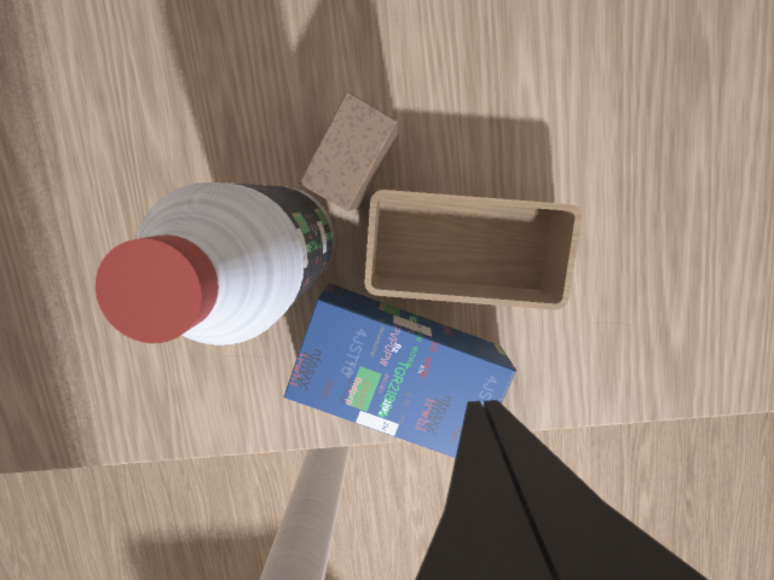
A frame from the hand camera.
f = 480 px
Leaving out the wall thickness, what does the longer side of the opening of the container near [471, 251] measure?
about 100 millimeters

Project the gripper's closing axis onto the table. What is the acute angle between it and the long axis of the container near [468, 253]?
about 7 degrees

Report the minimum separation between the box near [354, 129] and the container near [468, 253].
about 6 millimeters

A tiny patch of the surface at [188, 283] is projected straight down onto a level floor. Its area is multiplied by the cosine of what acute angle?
about 0 degrees

